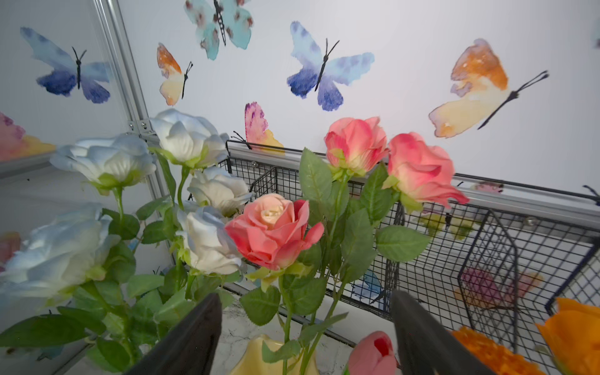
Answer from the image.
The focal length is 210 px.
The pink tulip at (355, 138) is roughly 6.4 cm across.
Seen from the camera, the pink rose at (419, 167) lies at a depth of 19.8 cm.
